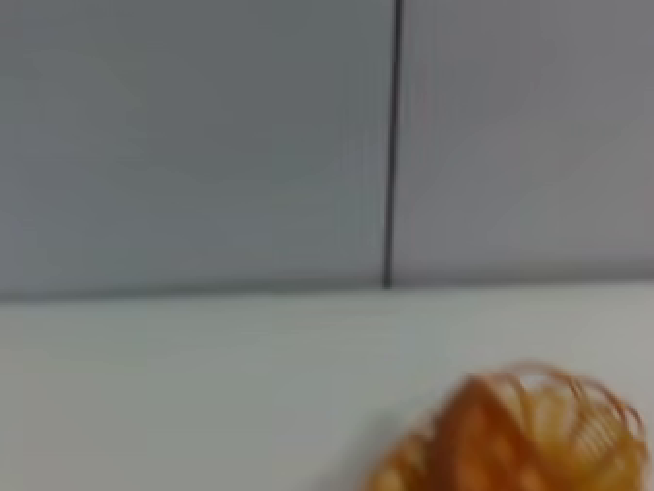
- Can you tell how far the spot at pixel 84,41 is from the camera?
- Around 61 cm
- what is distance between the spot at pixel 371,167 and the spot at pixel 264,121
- Around 7 cm
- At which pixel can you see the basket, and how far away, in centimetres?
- 612,424, 65 cm
